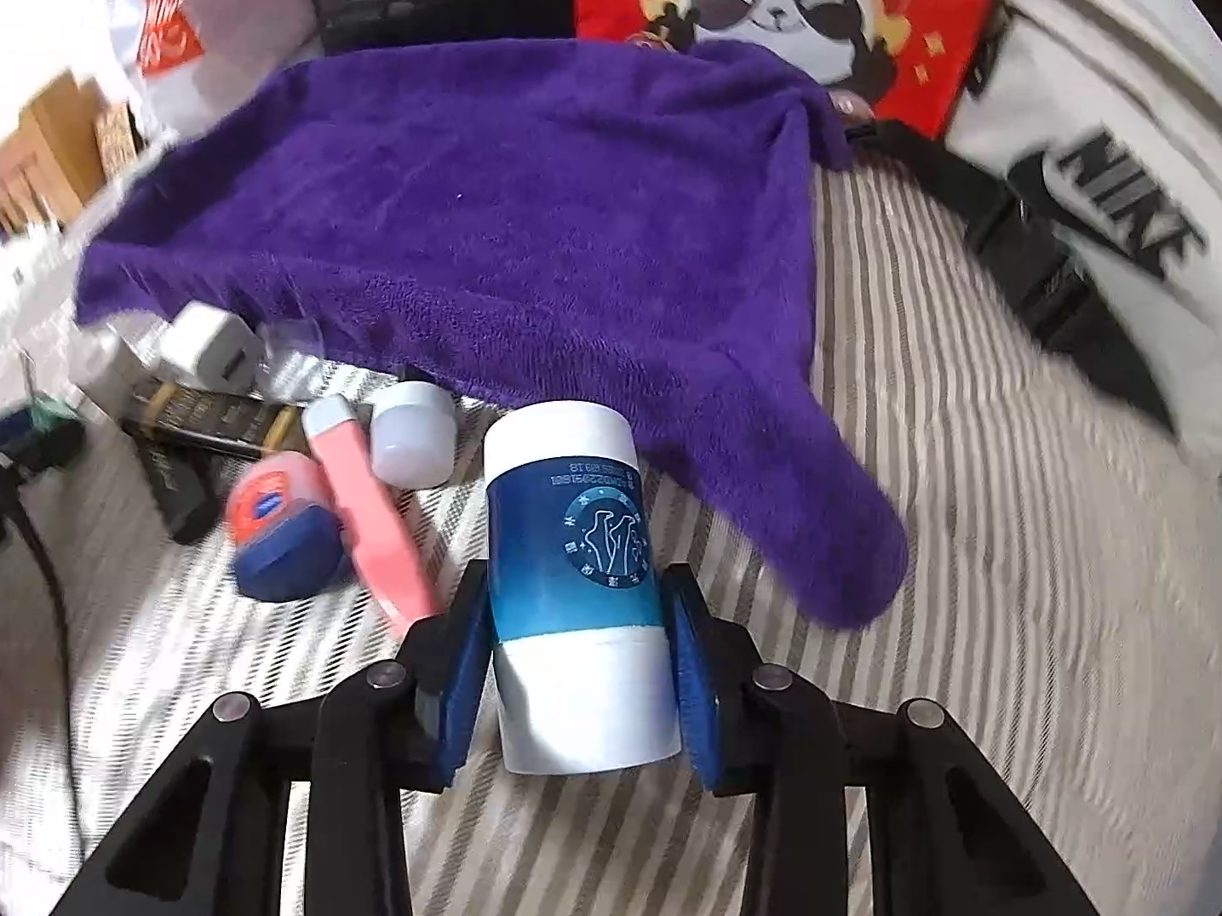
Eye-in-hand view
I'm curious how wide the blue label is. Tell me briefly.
3 cm or so.
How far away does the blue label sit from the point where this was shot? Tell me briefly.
It's about 9 cm away.
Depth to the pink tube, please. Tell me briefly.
It's 13 cm away.
